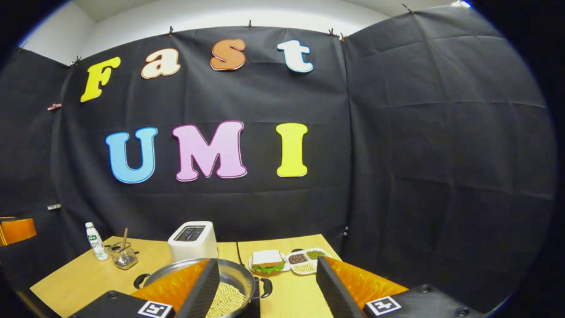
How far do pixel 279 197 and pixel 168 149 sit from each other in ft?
2.179

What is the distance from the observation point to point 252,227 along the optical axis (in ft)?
3.316

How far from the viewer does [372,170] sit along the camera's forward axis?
0.987 meters

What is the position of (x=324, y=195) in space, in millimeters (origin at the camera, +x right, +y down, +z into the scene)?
(240, 232, 1100)

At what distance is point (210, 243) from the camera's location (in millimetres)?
628

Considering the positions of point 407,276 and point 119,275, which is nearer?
point 119,275

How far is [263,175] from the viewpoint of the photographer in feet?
3.391

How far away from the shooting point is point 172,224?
0.915 m

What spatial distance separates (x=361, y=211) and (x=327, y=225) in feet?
0.741

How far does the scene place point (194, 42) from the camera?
93.7cm

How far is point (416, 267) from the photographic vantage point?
2.084 feet

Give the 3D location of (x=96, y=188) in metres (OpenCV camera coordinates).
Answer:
(-1.074, 0.168, 0.747)

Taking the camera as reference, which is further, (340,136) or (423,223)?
(340,136)

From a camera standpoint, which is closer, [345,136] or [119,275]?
[119,275]

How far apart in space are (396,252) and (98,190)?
168.7 cm

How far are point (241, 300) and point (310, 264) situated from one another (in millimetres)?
312

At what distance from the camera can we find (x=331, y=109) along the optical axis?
3.678ft

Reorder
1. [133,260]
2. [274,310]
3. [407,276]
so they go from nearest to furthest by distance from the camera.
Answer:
[274,310], [133,260], [407,276]

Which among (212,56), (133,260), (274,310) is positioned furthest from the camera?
(212,56)

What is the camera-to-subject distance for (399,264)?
73.1 cm

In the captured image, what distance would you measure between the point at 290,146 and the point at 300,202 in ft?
1.168

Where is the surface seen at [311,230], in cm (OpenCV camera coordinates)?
(17.4, 46.7, 107.9)

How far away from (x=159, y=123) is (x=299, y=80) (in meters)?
0.840
